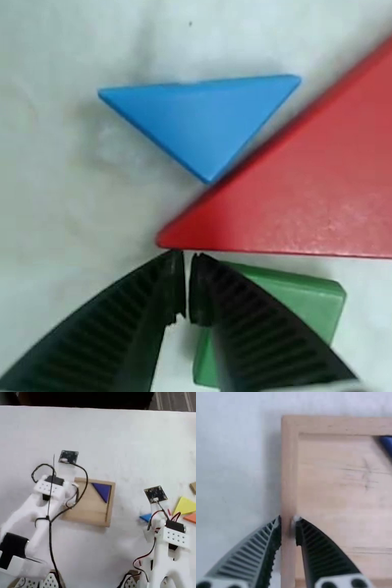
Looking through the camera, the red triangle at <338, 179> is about 12 cm away.
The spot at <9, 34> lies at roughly 11 cm from the camera.
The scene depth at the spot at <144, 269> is 12 cm.
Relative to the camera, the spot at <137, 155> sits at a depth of 12 cm.
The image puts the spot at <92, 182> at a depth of 12 cm.
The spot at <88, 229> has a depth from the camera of 12 cm.
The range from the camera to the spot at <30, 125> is 12 cm.
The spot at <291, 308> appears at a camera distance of 13 cm.
